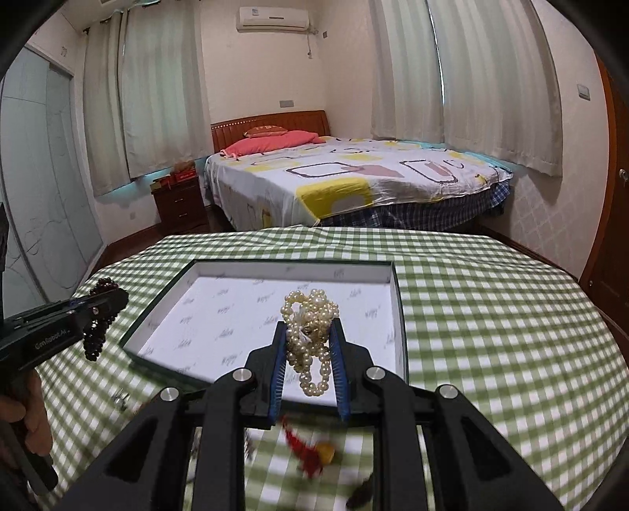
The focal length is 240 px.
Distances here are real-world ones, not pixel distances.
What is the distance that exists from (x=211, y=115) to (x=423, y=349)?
2.668 m

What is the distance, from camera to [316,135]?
2.081m

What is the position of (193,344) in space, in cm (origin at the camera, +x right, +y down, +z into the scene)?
(-14.3, 9.4, 27.2)

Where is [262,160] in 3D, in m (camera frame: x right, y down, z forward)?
(-0.255, -0.635, 1.286)

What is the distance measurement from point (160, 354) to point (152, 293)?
0.166 meters

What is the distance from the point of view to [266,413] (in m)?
0.062

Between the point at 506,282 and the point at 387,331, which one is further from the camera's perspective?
the point at 506,282

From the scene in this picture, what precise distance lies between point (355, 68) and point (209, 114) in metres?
1.572

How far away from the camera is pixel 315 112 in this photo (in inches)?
96.10

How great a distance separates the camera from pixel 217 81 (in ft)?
5.948

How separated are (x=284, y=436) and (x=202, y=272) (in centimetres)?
31.8

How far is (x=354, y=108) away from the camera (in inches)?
81.74

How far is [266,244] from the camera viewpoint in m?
0.488

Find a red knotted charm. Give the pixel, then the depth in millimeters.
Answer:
(311, 458), 148 millimeters

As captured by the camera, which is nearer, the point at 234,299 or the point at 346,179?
the point at 234,299

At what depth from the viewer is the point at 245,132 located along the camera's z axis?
6.958 ft

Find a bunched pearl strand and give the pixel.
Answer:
(311, 315)

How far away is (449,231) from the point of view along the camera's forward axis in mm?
918

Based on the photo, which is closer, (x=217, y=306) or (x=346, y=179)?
(x=217, y=306)
